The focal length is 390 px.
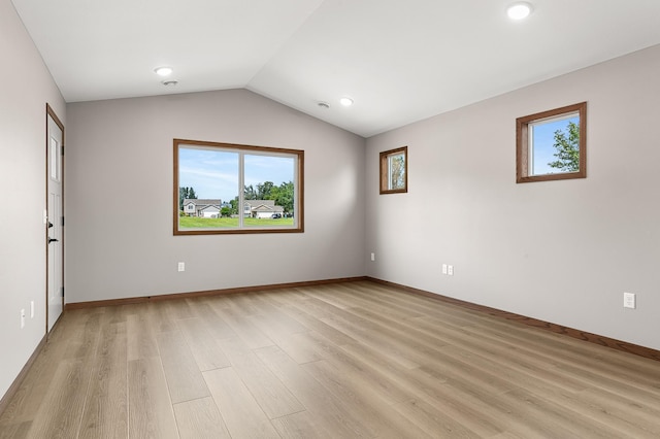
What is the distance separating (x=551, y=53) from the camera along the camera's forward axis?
11.0 ft

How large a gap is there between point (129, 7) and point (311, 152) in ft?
11.7

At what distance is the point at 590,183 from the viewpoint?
3.44 meters

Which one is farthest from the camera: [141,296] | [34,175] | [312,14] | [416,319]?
[141,296]

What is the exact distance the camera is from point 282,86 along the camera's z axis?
516 cm

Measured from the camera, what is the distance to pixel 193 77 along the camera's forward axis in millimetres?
4512

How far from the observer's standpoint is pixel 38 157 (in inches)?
120

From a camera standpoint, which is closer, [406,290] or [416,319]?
[416,319]

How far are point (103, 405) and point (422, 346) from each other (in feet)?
7.45

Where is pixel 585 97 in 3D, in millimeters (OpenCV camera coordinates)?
(2252, -1078, 3484)

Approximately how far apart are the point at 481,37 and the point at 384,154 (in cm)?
286

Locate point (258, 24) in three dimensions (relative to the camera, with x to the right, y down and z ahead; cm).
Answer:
(-63, -171, 346)

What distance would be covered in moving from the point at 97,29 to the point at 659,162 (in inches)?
170

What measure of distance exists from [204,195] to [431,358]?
12.2ft

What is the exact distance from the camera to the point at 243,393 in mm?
2379

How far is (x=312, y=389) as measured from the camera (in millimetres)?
2438

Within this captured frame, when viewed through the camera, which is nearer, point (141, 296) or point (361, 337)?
point (361, 337)

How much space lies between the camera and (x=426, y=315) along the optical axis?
4.25 m

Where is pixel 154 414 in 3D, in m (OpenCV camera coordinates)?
(-0.94, 1.05, 2.12)

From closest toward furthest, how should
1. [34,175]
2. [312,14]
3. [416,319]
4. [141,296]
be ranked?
[34,175], [312,14], [416,319], [141,296]

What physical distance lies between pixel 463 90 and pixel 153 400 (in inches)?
160

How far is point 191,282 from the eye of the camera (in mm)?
5188

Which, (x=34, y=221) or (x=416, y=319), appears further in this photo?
(x=416, y=319)
